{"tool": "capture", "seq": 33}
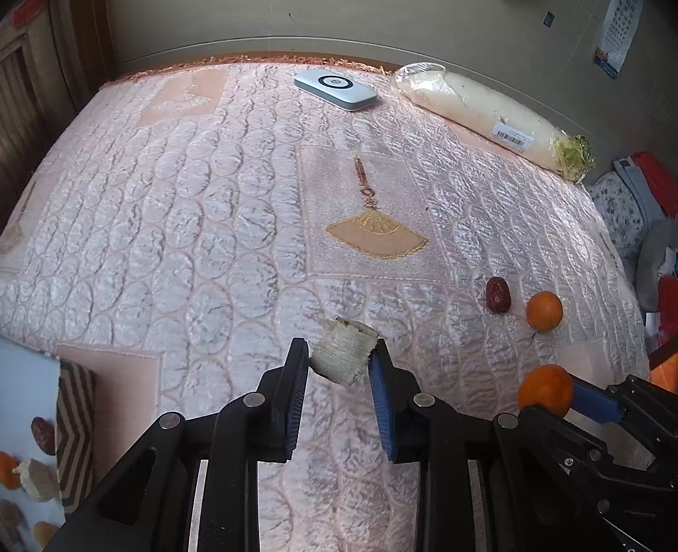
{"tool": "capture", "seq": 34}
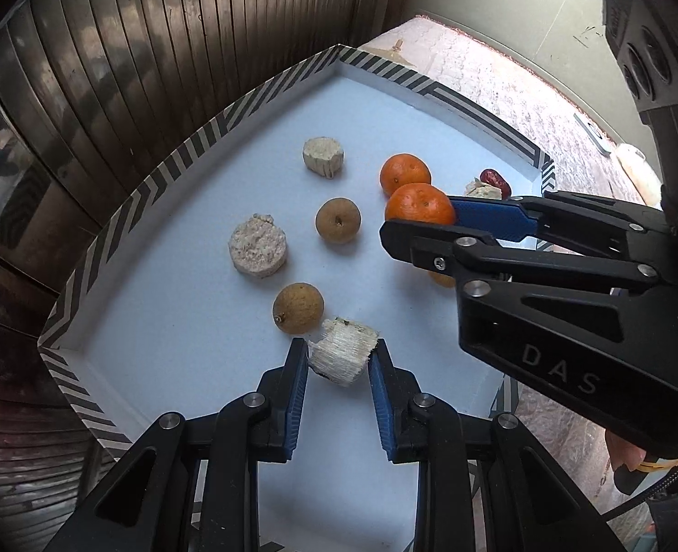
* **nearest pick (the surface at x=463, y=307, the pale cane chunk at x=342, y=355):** The surface at x=463, y=307
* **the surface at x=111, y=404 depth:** 103 millimetres
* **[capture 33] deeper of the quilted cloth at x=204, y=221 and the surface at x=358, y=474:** The quilted cloth at x=204, y=221
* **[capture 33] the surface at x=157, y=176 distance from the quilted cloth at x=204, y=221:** 77 millimetres
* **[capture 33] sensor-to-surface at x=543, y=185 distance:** 295 millimetres
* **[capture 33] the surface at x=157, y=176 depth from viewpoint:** 197 millimetres
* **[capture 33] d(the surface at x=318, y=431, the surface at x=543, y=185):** 391 millimetres
